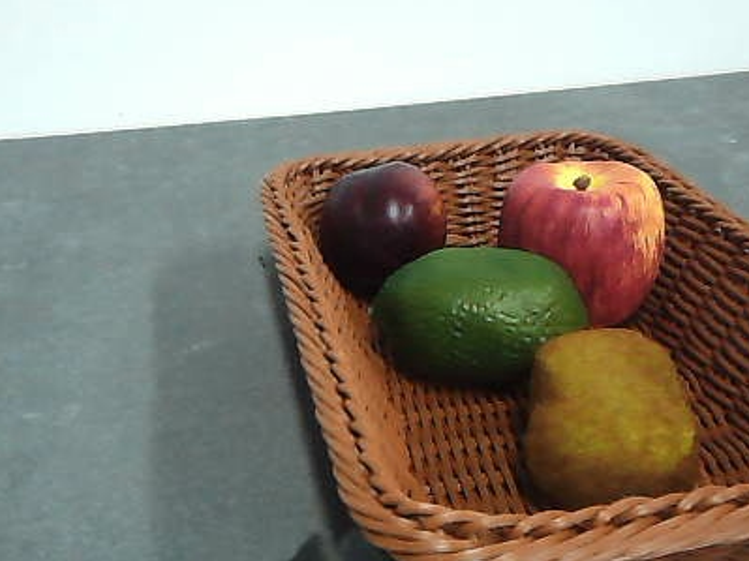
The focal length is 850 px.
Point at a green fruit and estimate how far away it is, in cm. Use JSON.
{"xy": [466, 314], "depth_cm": 31.8}
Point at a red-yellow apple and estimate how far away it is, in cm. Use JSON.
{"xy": [592, 216], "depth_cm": 34.6}
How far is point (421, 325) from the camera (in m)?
0.33
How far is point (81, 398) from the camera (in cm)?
37.1
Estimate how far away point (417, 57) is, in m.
0.71
